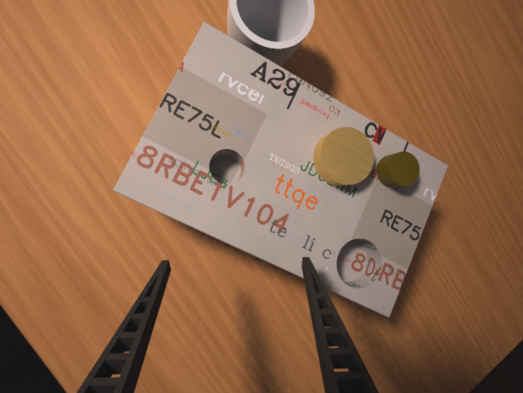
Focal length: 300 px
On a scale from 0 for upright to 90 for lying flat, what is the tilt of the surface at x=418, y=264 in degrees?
90 deg.

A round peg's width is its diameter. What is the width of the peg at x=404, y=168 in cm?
1.9 cm.

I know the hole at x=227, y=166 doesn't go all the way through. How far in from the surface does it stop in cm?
1.4 cm.

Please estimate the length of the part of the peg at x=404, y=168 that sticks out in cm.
1.1 cm.

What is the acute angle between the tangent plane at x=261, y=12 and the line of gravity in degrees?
10 deg.

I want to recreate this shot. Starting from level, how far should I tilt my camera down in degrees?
77 deg.

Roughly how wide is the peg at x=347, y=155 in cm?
3.0 cm.

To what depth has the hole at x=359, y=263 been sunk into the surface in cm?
1.4 cm.

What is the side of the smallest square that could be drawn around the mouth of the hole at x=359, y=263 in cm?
2.7 cm.

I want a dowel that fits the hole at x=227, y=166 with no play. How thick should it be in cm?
1.8 cm.

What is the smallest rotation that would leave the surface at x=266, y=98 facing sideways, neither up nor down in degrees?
90 deg.

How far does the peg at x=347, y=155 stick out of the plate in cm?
1.0 cm.

